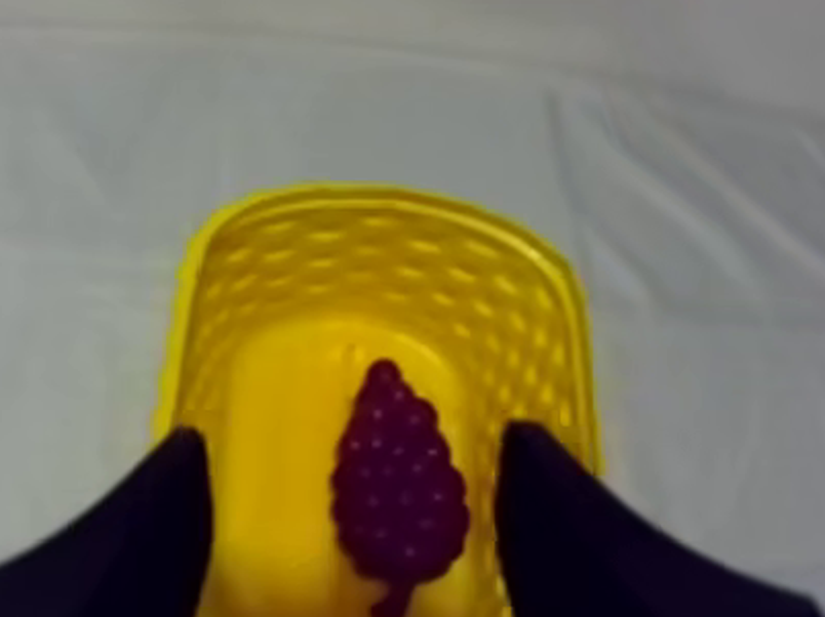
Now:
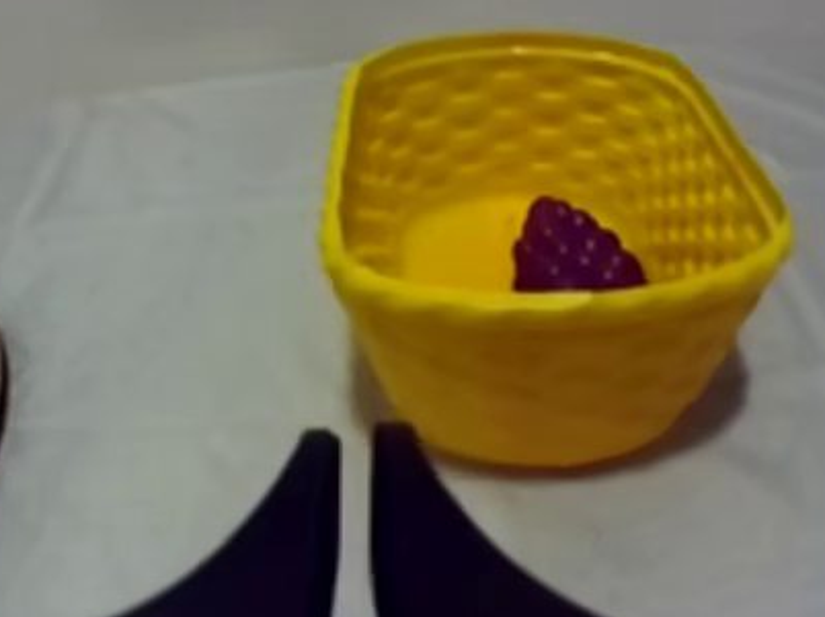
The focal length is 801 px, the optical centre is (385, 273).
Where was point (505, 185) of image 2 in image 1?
[353, 305]
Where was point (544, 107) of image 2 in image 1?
[412, 254]
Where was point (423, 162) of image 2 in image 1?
[268, 286]
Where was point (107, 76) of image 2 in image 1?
out of view
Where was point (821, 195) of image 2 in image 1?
[682, 353]
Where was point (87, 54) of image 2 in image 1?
out of view
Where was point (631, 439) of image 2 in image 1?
out of view
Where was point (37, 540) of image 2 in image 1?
out of view
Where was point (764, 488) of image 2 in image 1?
out of view
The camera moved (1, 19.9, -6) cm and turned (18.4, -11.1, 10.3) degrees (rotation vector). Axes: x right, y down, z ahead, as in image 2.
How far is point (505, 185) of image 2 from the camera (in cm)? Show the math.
Match in image 1: (353, 305)
Lens distortion: small
Corrected for the turn = (353, 305) rotated by (-18.4, 11.1, -10.3) degrees = (544, 568)
Parallax in y = 568 − 185 = 383 px
Pixels from centre = 568 − 273 = 295 px
Depth = (focal length × move down − pixels from centre × move ahead) / parallax = (801 × 19.9 − 295 × (-6)) / 383 = (15939.9 − (-1770)) / 383 = 17709.9 / 383 = 46.2 cm
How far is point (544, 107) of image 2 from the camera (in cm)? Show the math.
Match in image 1: (412, 254)
Lens distortion: small
Corrected for the turn = (412, 254) rotated by (-18.4, 11.1, -10.3) degrees = (596, 501)
Parallax in y = 501 − 107 = 394 px
Pixels from centre = 501 − 273 = 228 px
Depth = (focal length × move down − pixels from centre × move ahead) / parallax = (801 × 19.9 − 228 × (-6)) / 394 = (15939.9 − (-1368)) / 394 = 17307.9 / 394 = 43.9 cm
